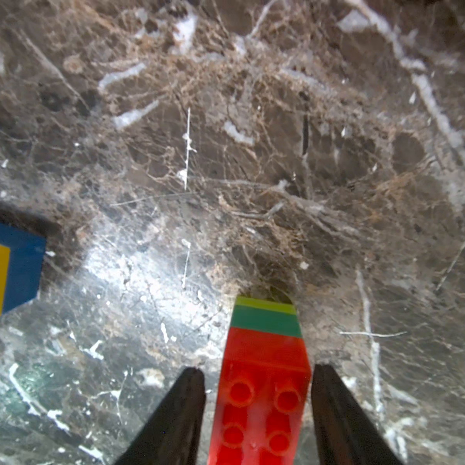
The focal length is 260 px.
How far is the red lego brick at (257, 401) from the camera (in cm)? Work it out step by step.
True span ~ 3.0 cm
Endpoints: (217, 395), (302, 409)
Span in pixels = sqrt((302 - 217)**2 + (409 - 395)**2) = 86 px
Distance = focal length * true span / span in pixels = 260 * 3.0 / 86 = 9.1 cm
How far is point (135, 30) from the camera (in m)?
0.116
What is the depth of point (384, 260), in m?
0.133
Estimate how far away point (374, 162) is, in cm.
12.5
